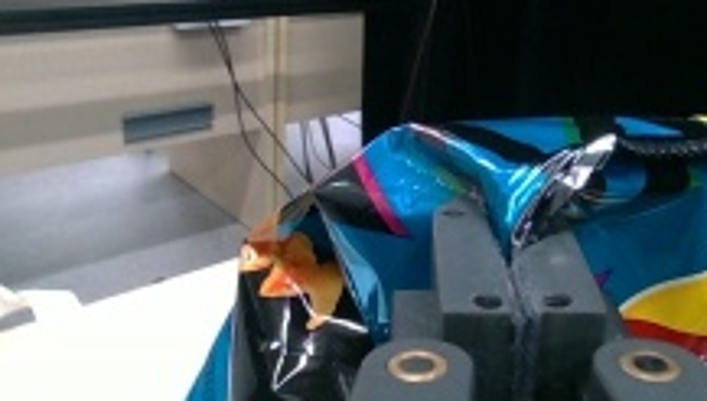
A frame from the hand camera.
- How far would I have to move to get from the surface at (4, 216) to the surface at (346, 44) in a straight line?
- 0.99 metres.
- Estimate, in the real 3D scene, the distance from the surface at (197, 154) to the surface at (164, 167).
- 0.24 metres.
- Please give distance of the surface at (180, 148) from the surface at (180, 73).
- 0.60 metres.
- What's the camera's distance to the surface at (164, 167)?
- 2.25 metres.
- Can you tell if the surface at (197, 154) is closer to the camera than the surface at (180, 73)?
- No.
